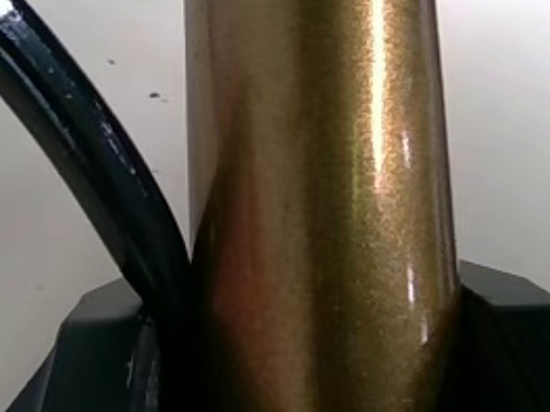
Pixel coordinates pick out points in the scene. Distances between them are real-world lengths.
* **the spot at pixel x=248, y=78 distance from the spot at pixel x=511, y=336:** 3 centimetres
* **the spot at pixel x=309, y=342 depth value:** 7 centimetres
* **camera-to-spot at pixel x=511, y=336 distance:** 7 centimetres
